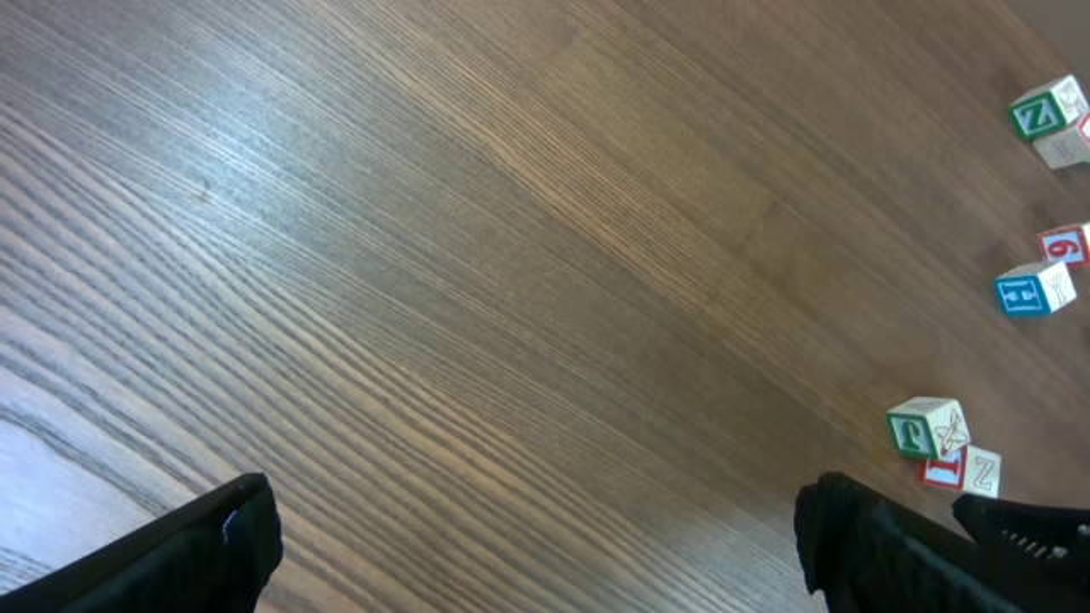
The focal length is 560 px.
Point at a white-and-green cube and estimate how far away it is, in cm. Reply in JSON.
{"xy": [1049, 108], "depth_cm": 41.4}
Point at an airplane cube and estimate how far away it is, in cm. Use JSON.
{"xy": [929, 428], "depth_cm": 34.3}
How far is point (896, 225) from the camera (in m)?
0.39
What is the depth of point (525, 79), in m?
0.32
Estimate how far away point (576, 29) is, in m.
0.33
